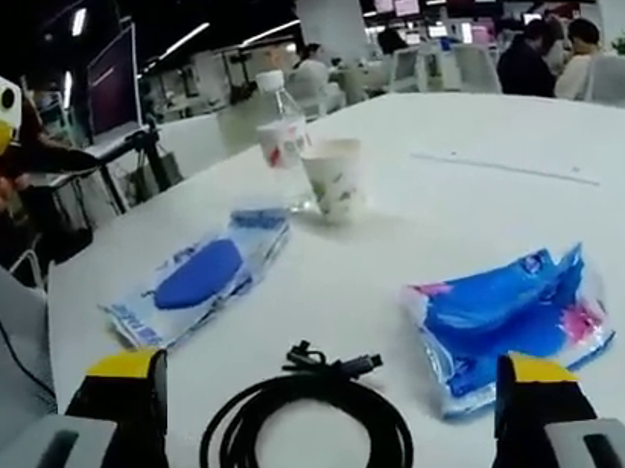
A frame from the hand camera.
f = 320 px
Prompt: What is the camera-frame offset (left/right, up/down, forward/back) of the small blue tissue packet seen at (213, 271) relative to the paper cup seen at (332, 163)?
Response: left: 0.12m, down: 0.11m and back: 0.01m

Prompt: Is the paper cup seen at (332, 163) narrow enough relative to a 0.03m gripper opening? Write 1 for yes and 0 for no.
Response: 0

